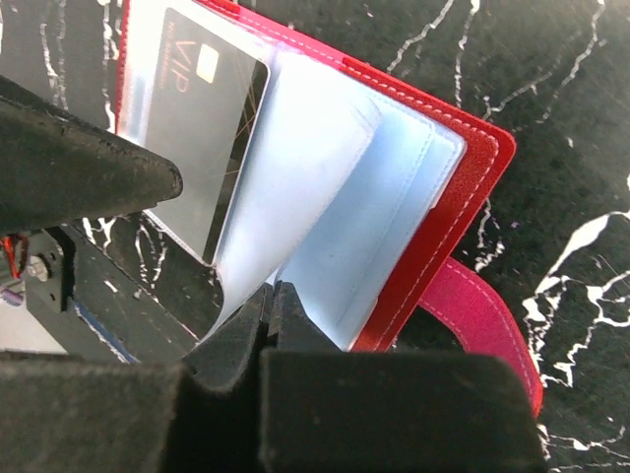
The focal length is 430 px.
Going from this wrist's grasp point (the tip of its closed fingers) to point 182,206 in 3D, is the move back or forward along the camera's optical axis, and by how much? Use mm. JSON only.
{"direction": "forward", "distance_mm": 36}

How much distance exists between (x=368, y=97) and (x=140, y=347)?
0.724 ft

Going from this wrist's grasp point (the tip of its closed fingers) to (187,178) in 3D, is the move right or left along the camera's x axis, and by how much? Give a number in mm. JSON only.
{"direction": "left", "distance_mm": 39}

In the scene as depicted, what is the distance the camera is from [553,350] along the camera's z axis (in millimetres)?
133

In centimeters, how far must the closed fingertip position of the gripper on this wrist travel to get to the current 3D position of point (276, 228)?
2.4

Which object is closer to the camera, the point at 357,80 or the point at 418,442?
the point at 418,442

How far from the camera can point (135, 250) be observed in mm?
232

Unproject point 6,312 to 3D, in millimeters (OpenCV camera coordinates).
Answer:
(-286, 71, 378)

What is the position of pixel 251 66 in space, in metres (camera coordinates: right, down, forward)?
(-0.022, -0.058, 0.144)

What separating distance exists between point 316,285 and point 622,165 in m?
0.098

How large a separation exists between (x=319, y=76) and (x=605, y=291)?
0.103m

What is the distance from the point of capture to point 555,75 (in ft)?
0.362

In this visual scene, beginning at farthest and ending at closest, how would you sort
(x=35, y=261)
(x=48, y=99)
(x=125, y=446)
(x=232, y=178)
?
(x=35, y=261) > (x=48, y=99) > (x=232, y=178) > (x=125, y=446)

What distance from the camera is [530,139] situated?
0.118 meters

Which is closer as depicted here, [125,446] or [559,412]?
[125,446]

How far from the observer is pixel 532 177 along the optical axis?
4.75 inches

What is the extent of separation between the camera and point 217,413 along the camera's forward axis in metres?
0.045

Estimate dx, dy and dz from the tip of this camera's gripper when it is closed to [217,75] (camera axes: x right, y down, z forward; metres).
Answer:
(-0.021, -0.077, 0.004)

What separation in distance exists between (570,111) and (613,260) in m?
0.042

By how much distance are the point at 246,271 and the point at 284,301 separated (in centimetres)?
5.7

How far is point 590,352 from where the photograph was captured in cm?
12.8

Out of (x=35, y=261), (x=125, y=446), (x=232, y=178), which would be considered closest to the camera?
(x=125, y=446)

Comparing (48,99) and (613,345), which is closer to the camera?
(613,345)

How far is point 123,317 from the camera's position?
0.878 ft

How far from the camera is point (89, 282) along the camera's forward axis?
27.8 cm

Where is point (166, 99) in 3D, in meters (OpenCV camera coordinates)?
(-0.060, -0.056, 0.170)

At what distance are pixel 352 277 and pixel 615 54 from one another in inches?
3.68
